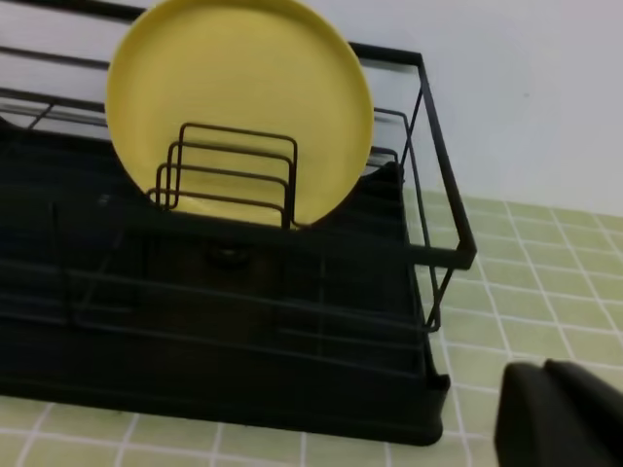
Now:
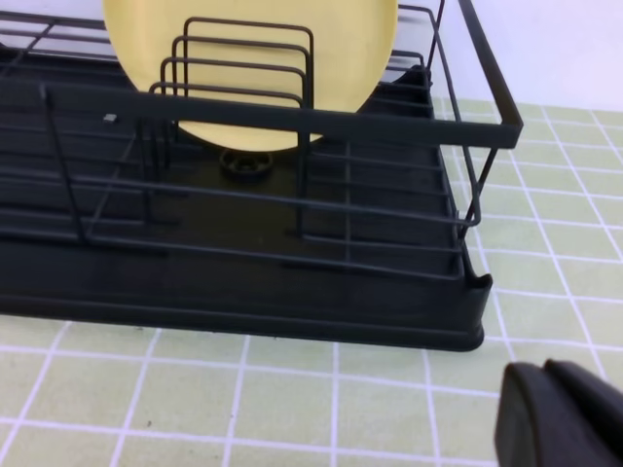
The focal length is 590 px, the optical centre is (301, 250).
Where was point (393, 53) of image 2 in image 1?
[370, 148]
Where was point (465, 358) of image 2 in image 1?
[424, 453]
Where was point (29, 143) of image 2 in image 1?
[25, 223]
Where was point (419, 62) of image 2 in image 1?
[393, 159]
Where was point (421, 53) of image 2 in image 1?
[395, 151]
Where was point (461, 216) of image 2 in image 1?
[427, 310]
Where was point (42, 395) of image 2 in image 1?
out of view
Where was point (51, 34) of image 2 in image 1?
[51, 115]
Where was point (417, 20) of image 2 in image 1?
[393, 122]
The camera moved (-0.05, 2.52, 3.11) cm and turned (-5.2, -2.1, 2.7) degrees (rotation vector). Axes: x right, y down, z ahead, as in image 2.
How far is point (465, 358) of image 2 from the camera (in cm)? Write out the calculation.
Match in image 1: (424, 453)
Lens distortion: small
Without the rotation = (424, 453) rotated by (5.2, 2.1, -2.7) degrees = (451, 390)
Disparity in y = 390 - 358 = 32 px
Pixels from centre = 390 - 250 = 140 px
Depth = (focal length * move down - pixels from centre * move ahead) / disparity = (590 * 2.52 - 140 * 3.11) / 32 = (1486.8 - 435.4) / 32 = 1051.4 / 32 = 32.9 cm
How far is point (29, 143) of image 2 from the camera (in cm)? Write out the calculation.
Match in image 1: (25, 223)
Lens distortion: small
Without the rotation = (25, 223) rotated by (5.2, 2.1, -2.7) degrees = (47, 182)
Disparity in y = 182 - 143 = 39 px
Pixels from centre = 182 - 250 = -68 px
Depth = (focal length * move down - pixels from centre * move ahead) / disparity = (590 * 2.52 - (-68) * 3.11) / 39 = (1486.8 - (-211.48)) / 39 = 1698.28 / 39 = 43.5 cm
